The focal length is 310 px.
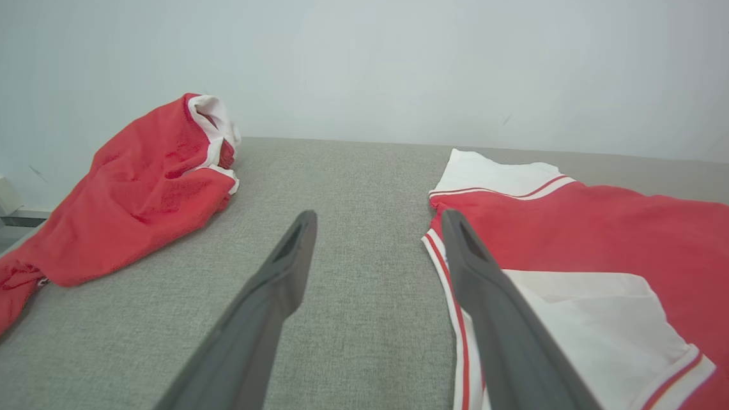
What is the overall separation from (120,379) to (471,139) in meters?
0.63

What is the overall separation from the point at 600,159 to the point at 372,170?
0.33 meters

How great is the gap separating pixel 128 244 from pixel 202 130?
0.447 feet

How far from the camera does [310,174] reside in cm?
36.1

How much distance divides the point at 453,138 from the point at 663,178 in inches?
13.68

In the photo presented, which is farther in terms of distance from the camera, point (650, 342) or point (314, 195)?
point (314, 195)

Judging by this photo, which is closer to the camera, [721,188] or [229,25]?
[721,188]

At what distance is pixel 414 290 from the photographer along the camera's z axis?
0.22 metres

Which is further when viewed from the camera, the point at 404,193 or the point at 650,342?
the point at 404,193

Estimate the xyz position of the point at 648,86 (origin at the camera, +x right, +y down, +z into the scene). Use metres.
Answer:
(0.550, -0.231, 0.564)

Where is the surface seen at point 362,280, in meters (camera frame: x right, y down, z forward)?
(-0.001, 0.056, 0.229)

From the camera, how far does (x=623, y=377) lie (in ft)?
0.56

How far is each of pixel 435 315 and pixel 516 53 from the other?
544 mm

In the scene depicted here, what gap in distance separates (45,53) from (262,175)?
61.1 centimetres

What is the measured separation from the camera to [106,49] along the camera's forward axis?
0.58m

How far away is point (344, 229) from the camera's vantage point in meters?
0.27

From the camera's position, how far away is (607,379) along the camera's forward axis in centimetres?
16.9

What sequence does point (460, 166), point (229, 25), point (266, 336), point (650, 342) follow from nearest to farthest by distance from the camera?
point (266, 336)
point (650, 342)
point (460, 166)
point (229, 25)

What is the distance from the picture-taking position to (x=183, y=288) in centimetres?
22.7

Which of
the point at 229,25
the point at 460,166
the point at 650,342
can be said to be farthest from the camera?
the point at 229,25

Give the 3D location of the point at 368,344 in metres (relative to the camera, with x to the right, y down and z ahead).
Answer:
(0.003, 0.087, 0.192)

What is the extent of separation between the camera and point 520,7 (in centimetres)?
51.5

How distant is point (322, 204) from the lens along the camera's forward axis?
30.5 centimetres
